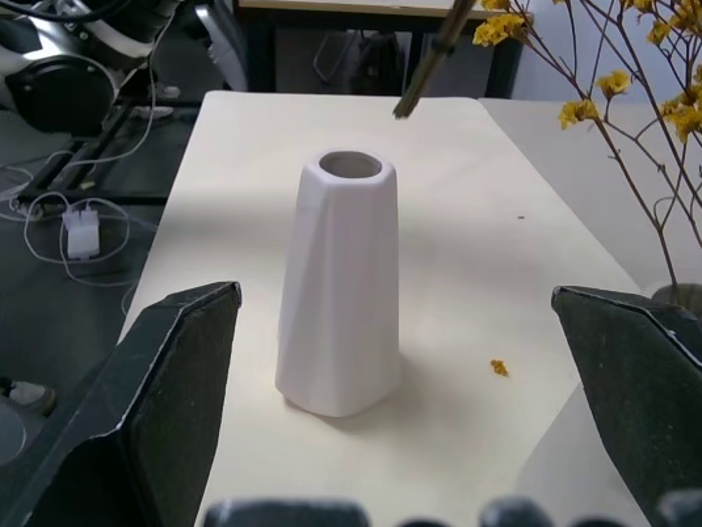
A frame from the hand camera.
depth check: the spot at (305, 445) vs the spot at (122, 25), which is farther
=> The spot at (122, 25).
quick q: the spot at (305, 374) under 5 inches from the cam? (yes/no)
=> No.
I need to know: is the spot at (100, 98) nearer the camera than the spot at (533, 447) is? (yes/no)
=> No.
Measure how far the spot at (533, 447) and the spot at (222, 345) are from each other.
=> Roughly 10.2 inches.
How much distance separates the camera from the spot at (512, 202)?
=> Roughly 20.9 inches.
